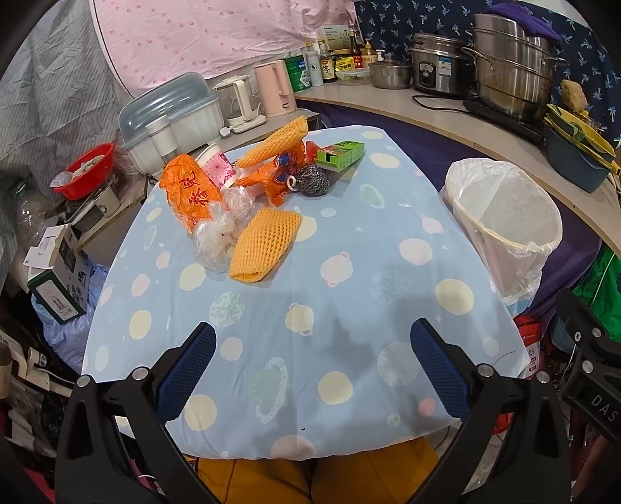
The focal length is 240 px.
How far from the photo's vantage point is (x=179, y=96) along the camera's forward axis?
2.093 ft

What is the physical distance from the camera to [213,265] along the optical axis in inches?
12.30

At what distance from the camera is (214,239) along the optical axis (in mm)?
313

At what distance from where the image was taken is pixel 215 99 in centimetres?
69.5

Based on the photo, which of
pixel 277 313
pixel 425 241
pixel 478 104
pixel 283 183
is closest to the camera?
pixel 277 313

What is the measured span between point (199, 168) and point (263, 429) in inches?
15.30

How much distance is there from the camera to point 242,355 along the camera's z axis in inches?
9.59

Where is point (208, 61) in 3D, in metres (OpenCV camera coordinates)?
(-0.443, -0.819, 0.709)

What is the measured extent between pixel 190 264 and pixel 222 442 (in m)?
0.267

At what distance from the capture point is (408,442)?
16.3cm

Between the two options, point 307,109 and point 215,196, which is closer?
point 215,196

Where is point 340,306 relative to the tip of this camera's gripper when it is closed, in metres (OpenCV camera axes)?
(0.034, 0.028, 0.137)

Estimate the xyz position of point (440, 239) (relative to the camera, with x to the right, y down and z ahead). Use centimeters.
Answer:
(18.7, -1.9, 31.1)

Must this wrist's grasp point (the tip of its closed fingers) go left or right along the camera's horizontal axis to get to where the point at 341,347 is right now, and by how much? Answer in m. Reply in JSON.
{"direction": "right", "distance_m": 0.032}

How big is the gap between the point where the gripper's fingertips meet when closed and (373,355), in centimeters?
13.6

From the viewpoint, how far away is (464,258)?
0.929 ft

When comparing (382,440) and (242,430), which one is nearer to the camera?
(382,440)

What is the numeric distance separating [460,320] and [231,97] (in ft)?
3.217

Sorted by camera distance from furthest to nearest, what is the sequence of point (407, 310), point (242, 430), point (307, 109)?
1. point (307, 109)
2. point (407, 310)
3. point (242, 430)

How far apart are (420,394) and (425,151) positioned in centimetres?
68.2

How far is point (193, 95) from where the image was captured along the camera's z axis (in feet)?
2.176

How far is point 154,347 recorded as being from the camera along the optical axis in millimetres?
258

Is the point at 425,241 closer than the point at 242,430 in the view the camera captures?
No

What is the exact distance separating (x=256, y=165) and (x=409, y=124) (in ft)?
1.687

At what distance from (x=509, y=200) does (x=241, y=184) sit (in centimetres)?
54.4

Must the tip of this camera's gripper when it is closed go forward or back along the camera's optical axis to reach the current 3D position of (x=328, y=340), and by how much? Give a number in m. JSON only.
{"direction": "forward", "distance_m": 0.113}

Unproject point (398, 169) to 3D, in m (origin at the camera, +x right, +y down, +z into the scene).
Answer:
(0.173, -0.162, 0.430)
